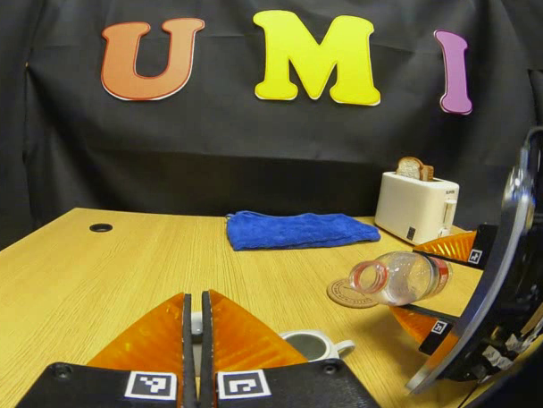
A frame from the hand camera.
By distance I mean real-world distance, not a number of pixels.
### How much distance lies between the spot at pixel 92,375 and the spot at pixel 99,236, point to point?
50.9 cm.

### How much distance lies between the spot at pixel 297,294 and the spot at pixel 37,102, point to point?
85.3 cm.

### How much distance lies between the spot at pixel 79,233 and the spot at pixel 411,21, point to point?
109.9 cm.

### How much deeper does the spot at pixel 297,294 sit in the image than the spot at pixel 92,375?
32.7 cm.

### Is the spot at pixel 99,236 at less than 100 cm from the camera?
Yes.

### Depth reading at the spot at pixel 37,102?
54.8 cm.

